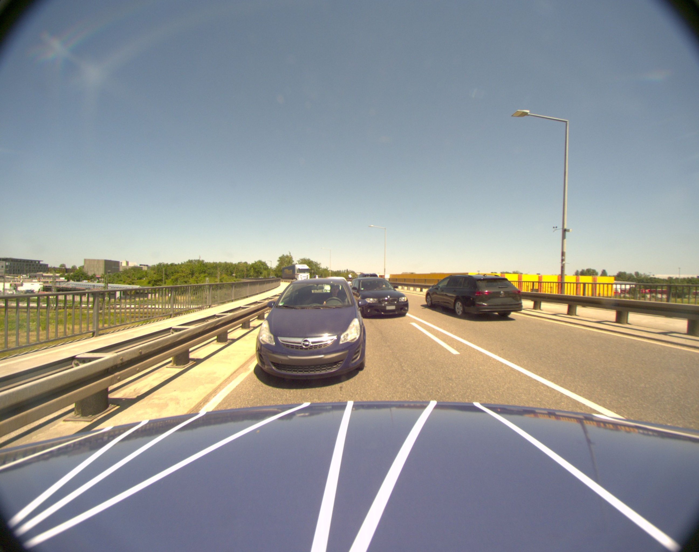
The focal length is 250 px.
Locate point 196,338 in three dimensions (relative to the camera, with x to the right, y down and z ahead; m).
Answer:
(-2.33, 0.91, 3.70)

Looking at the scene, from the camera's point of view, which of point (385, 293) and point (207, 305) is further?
point (207, 305)

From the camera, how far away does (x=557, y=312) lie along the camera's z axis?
9388mm

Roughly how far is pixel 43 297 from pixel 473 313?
4990 inches

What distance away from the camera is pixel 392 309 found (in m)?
8.34

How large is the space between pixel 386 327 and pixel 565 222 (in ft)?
33.5

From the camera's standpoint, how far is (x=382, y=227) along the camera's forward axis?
36.6 metres

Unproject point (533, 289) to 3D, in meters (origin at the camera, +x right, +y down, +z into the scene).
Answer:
(9.31, 0.56, 12.49)

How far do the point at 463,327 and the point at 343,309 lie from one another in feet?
14.0

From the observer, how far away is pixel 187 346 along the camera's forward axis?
11.5ft

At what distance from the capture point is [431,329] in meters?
7.32

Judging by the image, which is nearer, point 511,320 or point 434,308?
point 511,320

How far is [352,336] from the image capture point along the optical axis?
11.8 feet

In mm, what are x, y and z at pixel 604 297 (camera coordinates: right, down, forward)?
(9604, 714, 9285)

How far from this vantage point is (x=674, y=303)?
735 centimetres

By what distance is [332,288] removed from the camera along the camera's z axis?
5036mm

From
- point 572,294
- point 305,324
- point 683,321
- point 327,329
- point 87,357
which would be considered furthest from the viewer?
point 572,294

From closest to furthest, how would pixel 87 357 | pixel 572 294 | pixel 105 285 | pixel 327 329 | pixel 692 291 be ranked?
pixel 327 329 → pixel 87 357 → pixel 692 291 → pixel 572 294 → pixel 105 285

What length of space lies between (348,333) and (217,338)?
97.5 inches

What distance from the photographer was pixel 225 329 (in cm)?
461

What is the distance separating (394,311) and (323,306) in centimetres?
363

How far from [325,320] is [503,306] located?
221 inches

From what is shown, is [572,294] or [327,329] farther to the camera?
[572,294]
